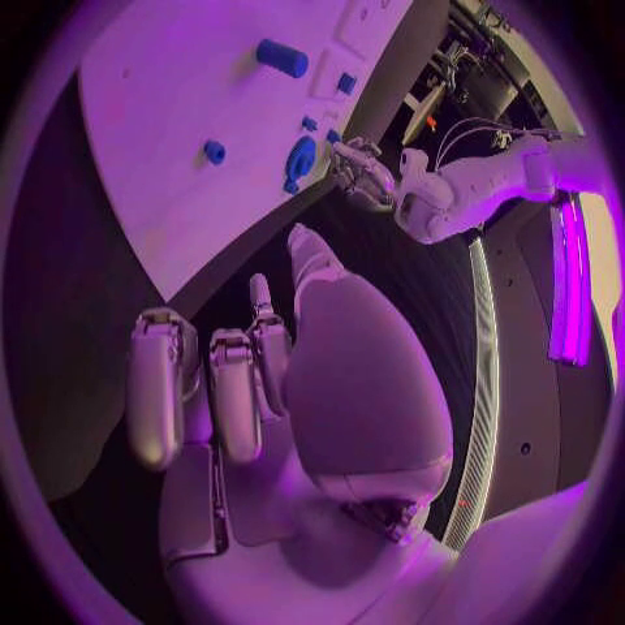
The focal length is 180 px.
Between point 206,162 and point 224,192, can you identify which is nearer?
point 206,162

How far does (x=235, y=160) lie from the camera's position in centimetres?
13.8

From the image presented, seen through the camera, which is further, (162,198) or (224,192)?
(224,192)

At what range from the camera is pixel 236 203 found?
190mm

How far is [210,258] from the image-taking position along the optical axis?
212 millimetres

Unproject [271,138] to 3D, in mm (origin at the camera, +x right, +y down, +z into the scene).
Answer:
(-39, -155, 158)

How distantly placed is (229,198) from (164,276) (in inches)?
3.92

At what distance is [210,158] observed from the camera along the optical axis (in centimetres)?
10.0

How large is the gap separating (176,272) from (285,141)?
18.5 cm

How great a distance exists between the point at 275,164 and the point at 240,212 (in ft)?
0.230

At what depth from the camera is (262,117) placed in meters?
0.124

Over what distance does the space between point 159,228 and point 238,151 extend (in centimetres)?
9.2

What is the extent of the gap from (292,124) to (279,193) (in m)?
0.105

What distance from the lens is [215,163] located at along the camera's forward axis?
104 millimetres

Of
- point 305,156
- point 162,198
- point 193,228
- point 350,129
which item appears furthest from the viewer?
point 350,129

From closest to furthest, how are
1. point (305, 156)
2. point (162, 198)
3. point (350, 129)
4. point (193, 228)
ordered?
1. point (162, 198)
2. point (193, 228)
3. point (305, 156)
4. point (350, 129)

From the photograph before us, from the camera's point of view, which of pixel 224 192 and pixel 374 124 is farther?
pixel 374 124

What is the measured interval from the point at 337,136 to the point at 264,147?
0.596 ft

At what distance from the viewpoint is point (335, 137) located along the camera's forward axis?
25.6cm

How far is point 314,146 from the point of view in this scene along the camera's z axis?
224 mm

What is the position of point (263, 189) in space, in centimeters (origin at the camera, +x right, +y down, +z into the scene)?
(-6.0, -13.8, 22.0)

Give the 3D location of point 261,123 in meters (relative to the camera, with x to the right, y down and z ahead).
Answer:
(-0.044, -0.146, 0.128)

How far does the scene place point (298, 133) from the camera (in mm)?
190
